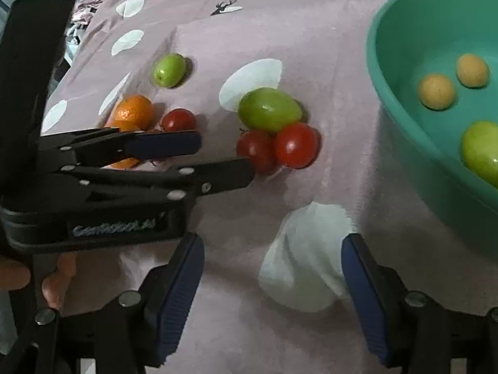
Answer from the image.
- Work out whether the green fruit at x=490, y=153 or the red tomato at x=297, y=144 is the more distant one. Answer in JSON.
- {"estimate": "red tomato"}
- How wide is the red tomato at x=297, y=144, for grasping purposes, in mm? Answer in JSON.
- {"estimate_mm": 29}
